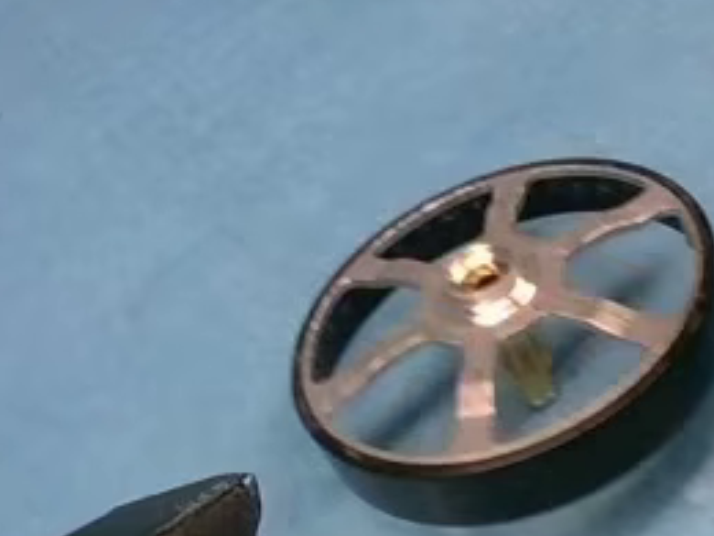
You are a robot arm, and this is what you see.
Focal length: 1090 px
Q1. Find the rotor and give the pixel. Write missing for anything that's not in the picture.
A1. (512,344)

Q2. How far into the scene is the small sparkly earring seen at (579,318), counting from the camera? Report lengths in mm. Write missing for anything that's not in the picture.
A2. missing

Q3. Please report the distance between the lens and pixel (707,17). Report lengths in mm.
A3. Depth: 266 millimetres.

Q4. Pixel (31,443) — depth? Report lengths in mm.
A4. It's 251 millimetres away.

